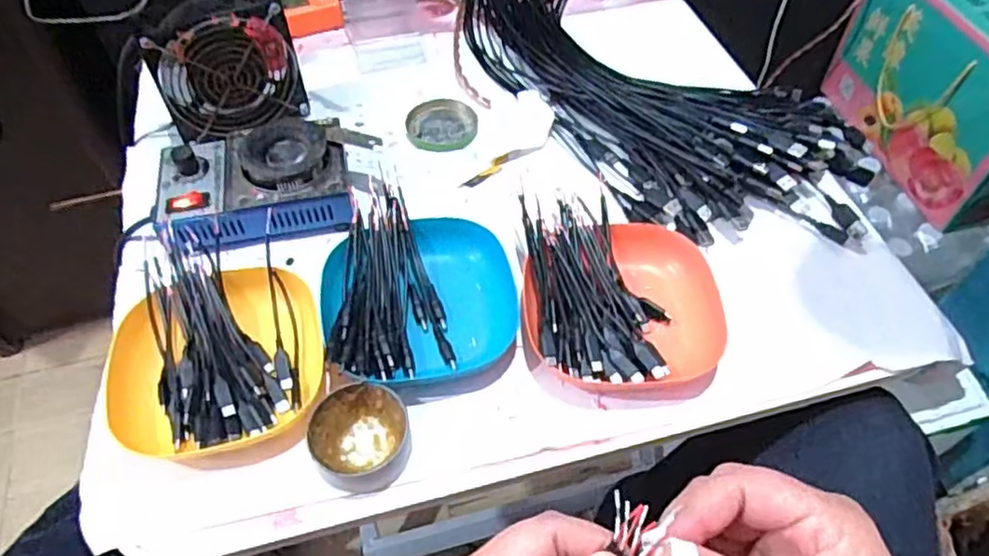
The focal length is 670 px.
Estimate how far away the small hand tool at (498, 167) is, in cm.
60.8
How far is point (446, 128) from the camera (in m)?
0.640
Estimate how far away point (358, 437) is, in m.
0.424
